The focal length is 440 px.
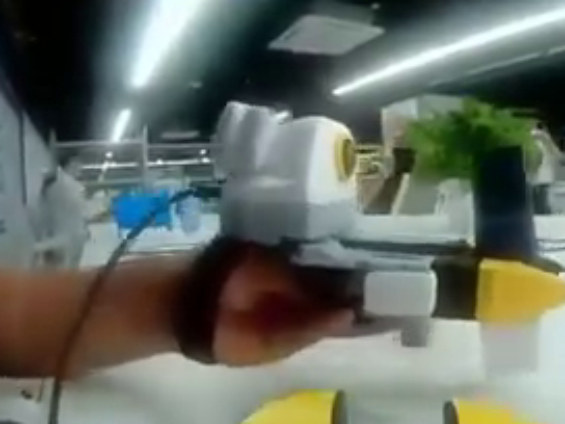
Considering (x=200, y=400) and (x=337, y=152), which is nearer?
(x=337, y=152)

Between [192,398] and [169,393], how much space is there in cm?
1.9

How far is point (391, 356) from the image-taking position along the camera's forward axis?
0.304 meters

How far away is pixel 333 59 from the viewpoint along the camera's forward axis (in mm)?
4877

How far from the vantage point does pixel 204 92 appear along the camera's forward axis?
5339 mm

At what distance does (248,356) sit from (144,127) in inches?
215.19

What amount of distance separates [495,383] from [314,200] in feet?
0.507

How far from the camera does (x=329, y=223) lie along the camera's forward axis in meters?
0.225

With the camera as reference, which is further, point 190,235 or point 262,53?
point 262,53

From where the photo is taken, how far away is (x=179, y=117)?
532.0 cm

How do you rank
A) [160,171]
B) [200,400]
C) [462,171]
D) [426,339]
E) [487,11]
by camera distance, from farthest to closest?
[160,171] → [487,11] → [462,171] → [426,339] → [200,400]

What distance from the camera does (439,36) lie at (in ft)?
13.477

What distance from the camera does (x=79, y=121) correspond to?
526.5cm

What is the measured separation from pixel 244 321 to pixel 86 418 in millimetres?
126

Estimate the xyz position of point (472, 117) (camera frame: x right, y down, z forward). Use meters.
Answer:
(0.414, -0.211, 0.888)

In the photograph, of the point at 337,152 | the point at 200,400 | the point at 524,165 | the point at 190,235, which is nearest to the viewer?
the point at 524,165

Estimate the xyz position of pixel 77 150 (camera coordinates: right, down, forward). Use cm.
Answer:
(-271.2, -71.6, 524.1)

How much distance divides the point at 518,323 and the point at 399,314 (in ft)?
0.179

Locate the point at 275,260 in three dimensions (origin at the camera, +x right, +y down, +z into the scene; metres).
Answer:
(-0.004, 0.025, 0.223)

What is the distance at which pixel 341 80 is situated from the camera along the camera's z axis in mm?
4947

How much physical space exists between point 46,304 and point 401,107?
549.5 centimetres

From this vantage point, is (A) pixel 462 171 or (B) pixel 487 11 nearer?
(A) pixel 462 171

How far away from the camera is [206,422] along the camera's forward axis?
23.0 centimetres
